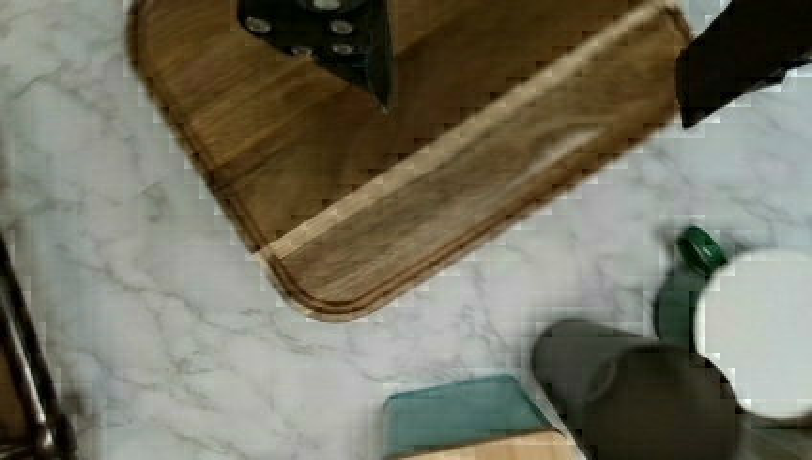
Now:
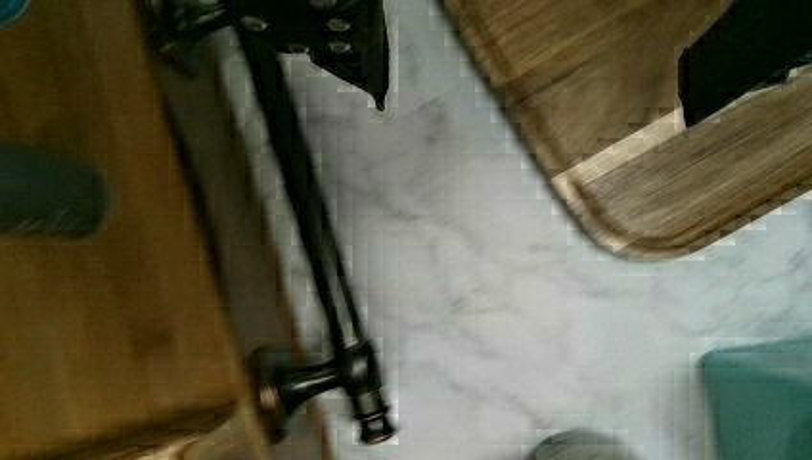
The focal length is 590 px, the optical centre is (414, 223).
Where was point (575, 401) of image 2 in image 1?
[282, 443]
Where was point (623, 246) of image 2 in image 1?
[313, 310]
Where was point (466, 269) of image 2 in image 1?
[187, 333]
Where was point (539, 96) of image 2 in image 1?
[238, 183]
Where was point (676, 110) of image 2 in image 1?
[360, 189]
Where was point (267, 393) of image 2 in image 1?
out of view
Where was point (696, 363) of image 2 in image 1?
[380, 406]
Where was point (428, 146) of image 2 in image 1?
[150, 226]
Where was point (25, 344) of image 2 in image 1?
out of view
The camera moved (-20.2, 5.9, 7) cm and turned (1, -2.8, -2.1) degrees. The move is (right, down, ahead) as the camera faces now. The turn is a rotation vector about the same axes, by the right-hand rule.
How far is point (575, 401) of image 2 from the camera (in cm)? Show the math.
Same point in image 1: (282, 443)
Lens distortion: small
Corrected for the turn = (282, 443) rotated by (-1, 2.8, 2.1) degrees = (303, 448)
Parallax in x = 303 - 575 = -272 px
Pixels from centre = 303 - 414 = -111 px
Depth = (focal length · move right - pixels from centre · move ahead) / parallax = (590 · (-20.2) - (-111) · 7) / (-272) = (-11918 - (-777)) / (-272) = -11141 / (-272) = 41.0 cm
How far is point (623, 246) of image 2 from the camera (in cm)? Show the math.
Same point in image 1: (313, 310)
Lens distortion: small
Corrected for the turn = (313, 310) rotated by (-1, 2.8, 2.1) degrees = (339, 317)
Parallax in x = 339 - 623 = -284 px
Pixels from centre = 339 - 414 = -75 px
Depth = (focal length · move right - pixels from centre · move ahead) / parallax = (590 · (-20.2) - (-75) · 7) / (-284) = (-11918 - (-525)) / (-284) = -11393 / (-284) = 40.1 cm
